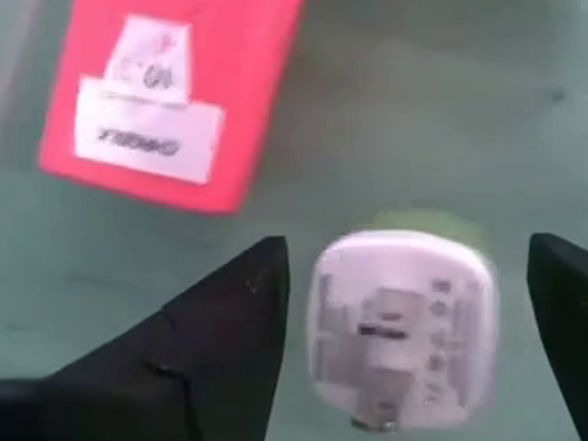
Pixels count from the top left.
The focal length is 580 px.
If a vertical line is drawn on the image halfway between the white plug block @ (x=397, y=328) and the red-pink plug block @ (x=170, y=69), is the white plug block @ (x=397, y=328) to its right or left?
right
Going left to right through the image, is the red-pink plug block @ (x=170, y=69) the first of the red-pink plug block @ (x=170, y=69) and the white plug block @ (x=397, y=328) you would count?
yes
